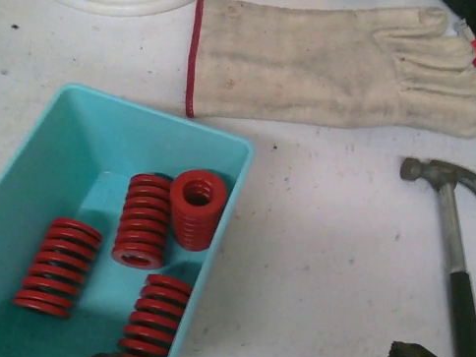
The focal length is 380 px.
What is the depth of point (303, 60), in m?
0.30
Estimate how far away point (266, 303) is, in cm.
23.8
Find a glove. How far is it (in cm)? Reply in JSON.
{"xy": [381, 66], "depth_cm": 30.0}
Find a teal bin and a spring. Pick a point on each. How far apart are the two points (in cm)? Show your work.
Teal bin: at (92, 140), depth ≈ 23.1 cm
Spring: at (68, 250), depth ≈ 20.8 cm
Gap in the image plane ≈ 6.6 cm
Depth gap = 23.1 - 20.8 = 2.3 cm
Distance = sqrt(gap in the image plane^2 + depth gap^2) = sqrt(6.6^2 + 2.3^2) = 7.0 cm
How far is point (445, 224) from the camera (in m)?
0.27
